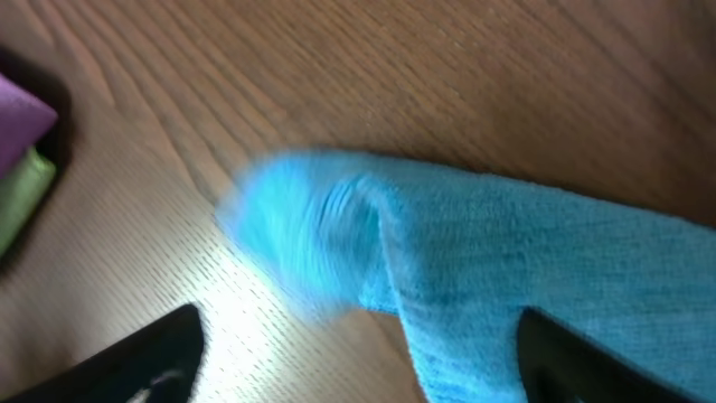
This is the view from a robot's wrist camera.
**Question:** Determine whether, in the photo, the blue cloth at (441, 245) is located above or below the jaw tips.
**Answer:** above

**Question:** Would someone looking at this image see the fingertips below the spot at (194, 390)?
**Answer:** no

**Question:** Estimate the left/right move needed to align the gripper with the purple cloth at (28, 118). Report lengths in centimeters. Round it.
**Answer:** 19 centimeters left

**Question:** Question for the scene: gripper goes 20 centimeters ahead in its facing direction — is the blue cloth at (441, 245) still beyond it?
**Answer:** no

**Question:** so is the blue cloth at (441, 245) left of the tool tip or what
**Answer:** no

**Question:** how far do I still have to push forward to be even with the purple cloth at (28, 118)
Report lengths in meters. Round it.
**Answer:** ~0.14 meters

